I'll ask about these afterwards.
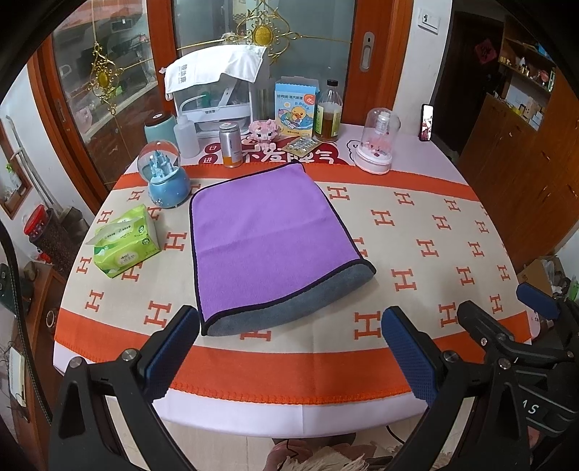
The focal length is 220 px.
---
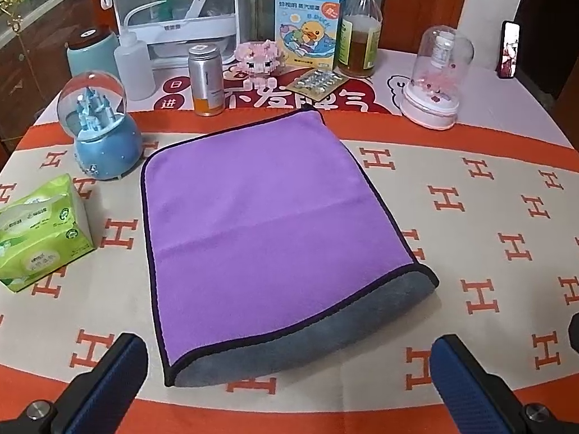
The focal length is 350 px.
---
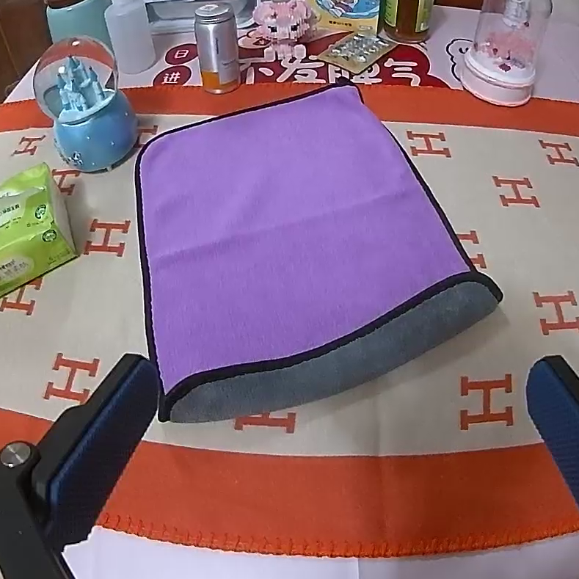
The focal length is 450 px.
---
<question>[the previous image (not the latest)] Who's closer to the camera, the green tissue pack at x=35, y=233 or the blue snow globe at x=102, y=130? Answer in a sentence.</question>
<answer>Between the green tissue pack at x=35, y=233 and the blue snow globe at x=102, y=130, the lens is nearest to the green tissue pack.</answer>
